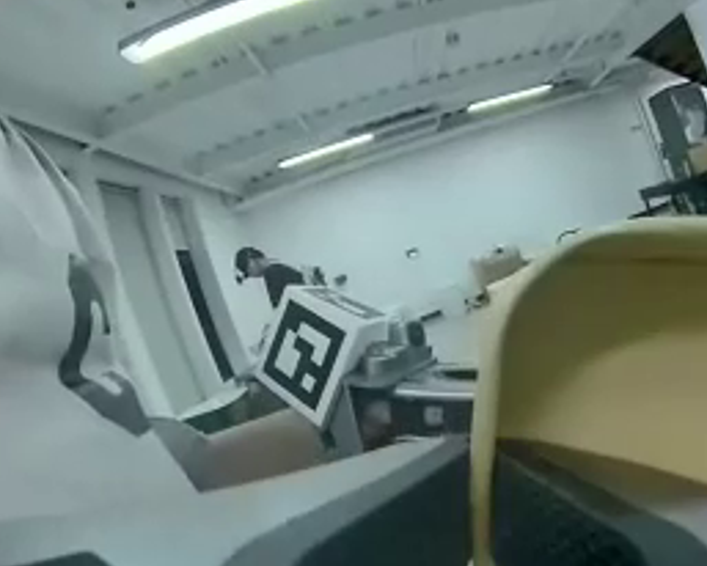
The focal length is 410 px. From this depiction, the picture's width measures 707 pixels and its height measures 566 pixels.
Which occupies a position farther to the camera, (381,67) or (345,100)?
(345,100)

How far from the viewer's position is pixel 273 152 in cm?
461.8

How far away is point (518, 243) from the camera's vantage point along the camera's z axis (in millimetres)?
4805

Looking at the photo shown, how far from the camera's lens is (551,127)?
15.050 ft

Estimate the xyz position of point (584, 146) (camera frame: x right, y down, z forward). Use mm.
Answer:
(2864, -1722, 4515)

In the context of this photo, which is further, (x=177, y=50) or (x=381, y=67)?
(x=381, y=67)

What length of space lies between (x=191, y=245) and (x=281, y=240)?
44.53 inches

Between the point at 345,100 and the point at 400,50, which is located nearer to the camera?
the point at 400,50

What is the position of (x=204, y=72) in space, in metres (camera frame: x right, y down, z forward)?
(-1.200, -1.538, 3.017)

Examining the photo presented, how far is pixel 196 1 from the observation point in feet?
6.13

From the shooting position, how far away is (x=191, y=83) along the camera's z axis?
119.80 inches

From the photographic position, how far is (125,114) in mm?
3120

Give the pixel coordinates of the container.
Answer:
(702, 366)

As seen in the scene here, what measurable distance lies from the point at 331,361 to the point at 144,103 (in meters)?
3.57

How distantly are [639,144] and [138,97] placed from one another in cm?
553.9

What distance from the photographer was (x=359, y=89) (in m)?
4.12

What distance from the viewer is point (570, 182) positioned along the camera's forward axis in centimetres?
460.7

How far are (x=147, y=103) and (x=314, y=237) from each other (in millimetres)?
2618
